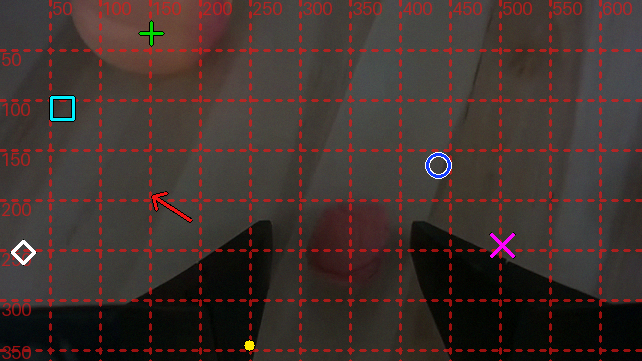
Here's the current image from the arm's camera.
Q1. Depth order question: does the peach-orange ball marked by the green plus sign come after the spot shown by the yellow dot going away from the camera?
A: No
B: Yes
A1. B

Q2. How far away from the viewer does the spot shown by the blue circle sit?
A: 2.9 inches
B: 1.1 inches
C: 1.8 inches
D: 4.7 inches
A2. D

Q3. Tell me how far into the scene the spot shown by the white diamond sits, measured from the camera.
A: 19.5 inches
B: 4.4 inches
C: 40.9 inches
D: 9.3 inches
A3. B

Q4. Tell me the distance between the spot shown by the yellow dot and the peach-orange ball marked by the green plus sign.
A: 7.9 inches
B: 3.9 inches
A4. B

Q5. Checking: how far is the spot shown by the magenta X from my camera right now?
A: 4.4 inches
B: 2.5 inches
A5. A

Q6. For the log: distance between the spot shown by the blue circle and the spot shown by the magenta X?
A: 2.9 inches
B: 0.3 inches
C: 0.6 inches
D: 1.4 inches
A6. D

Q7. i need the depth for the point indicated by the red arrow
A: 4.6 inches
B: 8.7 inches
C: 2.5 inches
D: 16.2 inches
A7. A

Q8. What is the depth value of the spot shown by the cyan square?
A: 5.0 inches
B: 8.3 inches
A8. A

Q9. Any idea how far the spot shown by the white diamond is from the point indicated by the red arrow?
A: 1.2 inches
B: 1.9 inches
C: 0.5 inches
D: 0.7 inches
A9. B

